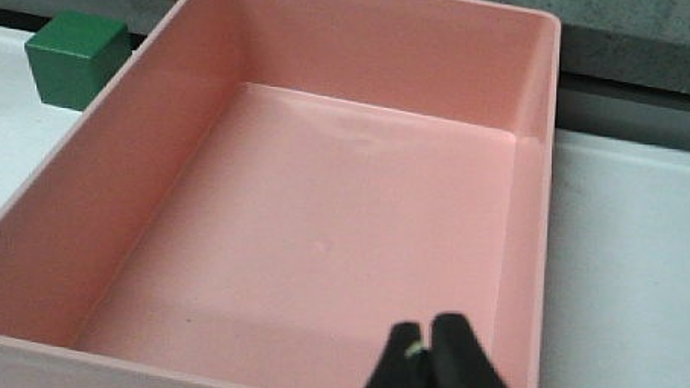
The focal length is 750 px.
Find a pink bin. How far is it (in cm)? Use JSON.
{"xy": [312, 166], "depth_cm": 51.5}
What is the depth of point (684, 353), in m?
0.442
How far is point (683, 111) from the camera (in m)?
0.563
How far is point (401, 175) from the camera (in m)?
0.520
